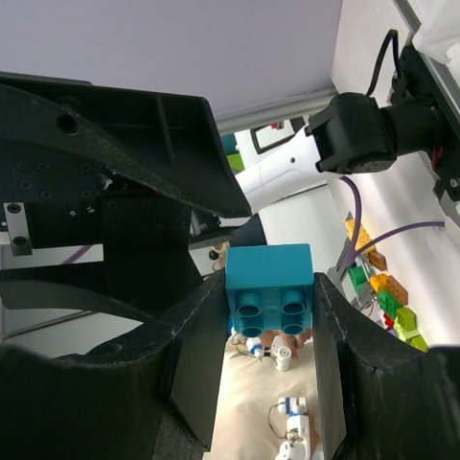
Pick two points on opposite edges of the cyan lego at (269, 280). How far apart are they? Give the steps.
Actual size ~ 3.4 cm
Endpoints: (268, 245), (272, 328)
Size in the image = sqrt((272 - 268)**2 + (328 - 245)**2) = 83 px
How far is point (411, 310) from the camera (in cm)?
72.3
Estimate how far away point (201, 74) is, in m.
0.66
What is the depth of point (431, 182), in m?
0.52
